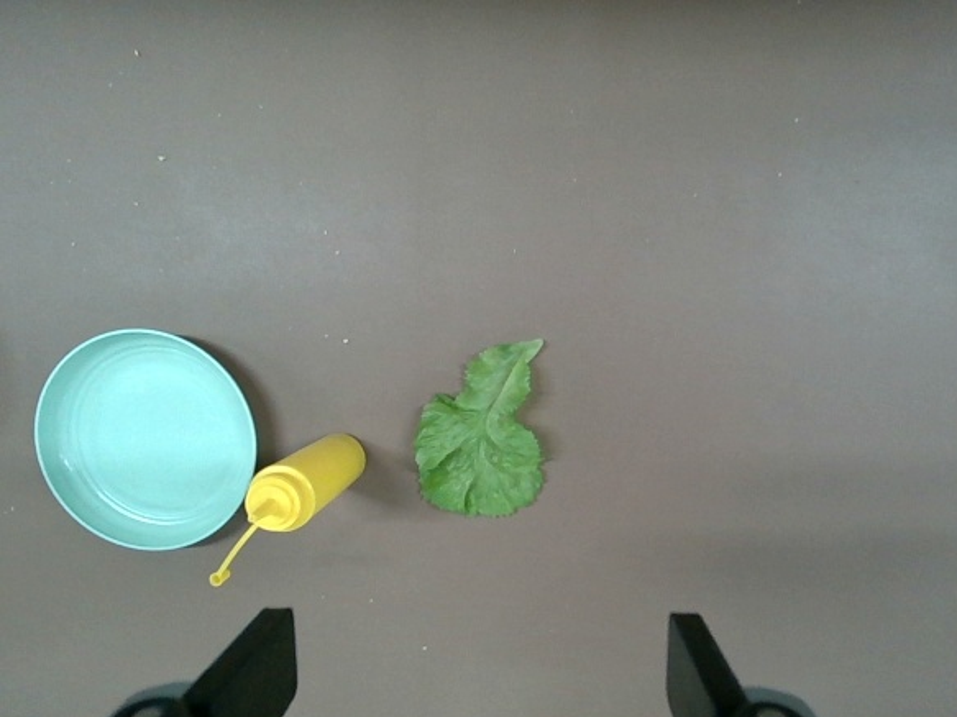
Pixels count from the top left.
Input: Which direction, right or left, would a camera pan that heads toward the yellow squeeze bottle at x=289, y=491?
Output: Left.
Input: If a robot used the green lettuce leaf's position as its estimate of where the yellow squeeze bottle at x=289, y=491 is, which way would that estimate be off in the image, left or right?
Output: Right.
